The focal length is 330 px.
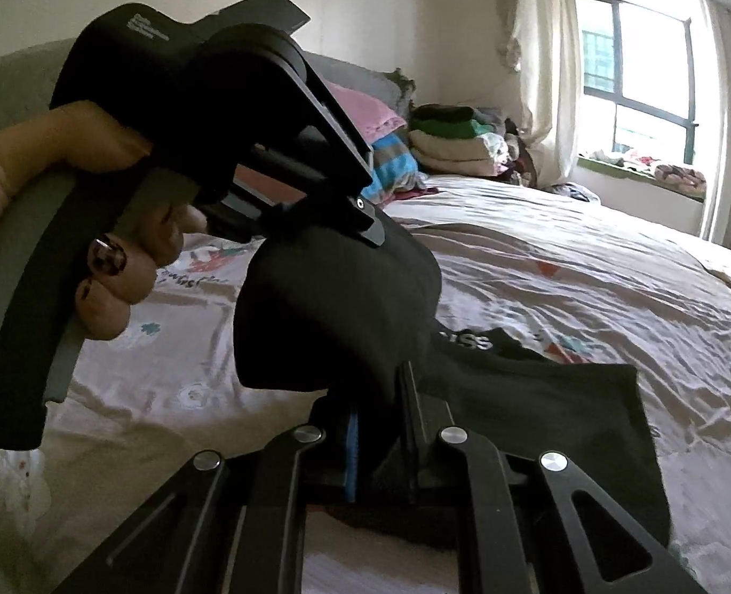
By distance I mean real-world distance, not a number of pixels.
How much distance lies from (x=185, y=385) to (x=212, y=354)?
54 mm

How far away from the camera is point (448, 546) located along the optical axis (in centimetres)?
15.2

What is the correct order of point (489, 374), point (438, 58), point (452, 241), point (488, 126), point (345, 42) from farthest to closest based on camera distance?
point (438, 58) → point (488, 126) → point (345, 42) → point (452, 241) → point (489, 374)

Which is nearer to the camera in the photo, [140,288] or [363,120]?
[140,288]

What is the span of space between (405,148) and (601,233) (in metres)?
0.69

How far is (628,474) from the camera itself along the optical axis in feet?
0.53

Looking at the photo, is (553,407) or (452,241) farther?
(452,241)

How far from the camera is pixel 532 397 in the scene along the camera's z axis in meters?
0.26

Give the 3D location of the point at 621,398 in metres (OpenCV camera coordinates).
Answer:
(0.242, 0.100, 0.231)

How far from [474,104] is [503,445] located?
2.74 metres

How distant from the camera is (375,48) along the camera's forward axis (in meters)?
1.59

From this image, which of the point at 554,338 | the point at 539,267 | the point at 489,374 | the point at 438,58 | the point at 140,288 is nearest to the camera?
the point at 140,288

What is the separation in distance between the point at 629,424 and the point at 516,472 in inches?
10.03

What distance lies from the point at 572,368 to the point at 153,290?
0.56 meters

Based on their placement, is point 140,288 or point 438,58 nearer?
point 140,288

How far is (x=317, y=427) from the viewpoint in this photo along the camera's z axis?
0.286 ft

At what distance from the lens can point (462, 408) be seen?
257mm

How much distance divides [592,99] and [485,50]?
125.6 centimetres

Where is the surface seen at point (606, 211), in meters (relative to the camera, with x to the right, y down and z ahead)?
(1.096, -0.388, 1.156)

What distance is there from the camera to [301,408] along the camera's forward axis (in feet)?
0.89

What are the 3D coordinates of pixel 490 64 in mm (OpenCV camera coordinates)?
(997, -1885, 2022)

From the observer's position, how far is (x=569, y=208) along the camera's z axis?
3.548ft

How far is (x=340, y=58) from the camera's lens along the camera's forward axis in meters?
1.40
